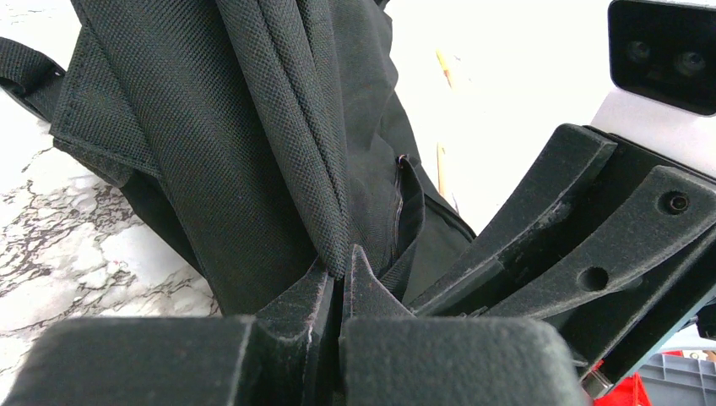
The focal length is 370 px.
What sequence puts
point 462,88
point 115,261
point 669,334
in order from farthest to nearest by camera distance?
point 462,88 > point 115,261 > point 669,334

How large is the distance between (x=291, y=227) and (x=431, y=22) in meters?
0.626

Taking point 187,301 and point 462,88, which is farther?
point 462,88

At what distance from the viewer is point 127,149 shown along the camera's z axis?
0.423ft

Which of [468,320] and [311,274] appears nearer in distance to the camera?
[468,320]

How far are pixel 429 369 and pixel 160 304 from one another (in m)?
0.251

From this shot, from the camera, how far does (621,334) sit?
5.10 inches

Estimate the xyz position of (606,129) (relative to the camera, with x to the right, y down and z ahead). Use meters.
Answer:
(0.098, -0.031, 0.144)

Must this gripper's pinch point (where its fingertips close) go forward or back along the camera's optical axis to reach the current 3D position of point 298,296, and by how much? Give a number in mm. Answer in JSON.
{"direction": "back", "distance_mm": 59}

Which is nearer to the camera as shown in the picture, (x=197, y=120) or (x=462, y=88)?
(x=197, y=120)

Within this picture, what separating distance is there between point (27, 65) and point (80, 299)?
134 mm

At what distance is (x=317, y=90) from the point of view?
113 millimetres

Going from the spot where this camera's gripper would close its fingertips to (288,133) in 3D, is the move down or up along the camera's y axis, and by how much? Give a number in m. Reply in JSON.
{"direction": "up", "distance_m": 0.041}

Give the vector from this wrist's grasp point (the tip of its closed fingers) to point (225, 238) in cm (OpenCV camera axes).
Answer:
(-4.4, -0.7, -1.2)

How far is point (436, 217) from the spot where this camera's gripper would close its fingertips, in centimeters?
25.4

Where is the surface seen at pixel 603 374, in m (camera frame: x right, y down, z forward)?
(0.098, 0.068, 0.146)

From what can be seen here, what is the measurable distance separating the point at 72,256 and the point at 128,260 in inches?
1.13

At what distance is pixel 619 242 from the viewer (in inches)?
4.61

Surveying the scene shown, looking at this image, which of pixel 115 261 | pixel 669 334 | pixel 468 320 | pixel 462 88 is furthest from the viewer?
pixel 462 88

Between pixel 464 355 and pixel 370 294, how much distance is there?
0.203ft

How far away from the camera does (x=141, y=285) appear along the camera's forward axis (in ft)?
0.754

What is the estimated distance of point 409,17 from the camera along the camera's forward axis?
584mm

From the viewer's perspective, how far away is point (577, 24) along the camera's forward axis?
0.615 meters

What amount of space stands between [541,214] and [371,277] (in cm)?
7.5

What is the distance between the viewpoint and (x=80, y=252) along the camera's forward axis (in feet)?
0.695

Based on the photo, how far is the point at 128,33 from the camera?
0.358 ft

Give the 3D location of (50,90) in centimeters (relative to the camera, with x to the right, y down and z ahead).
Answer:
(-18.5, -6.9, 21.4)
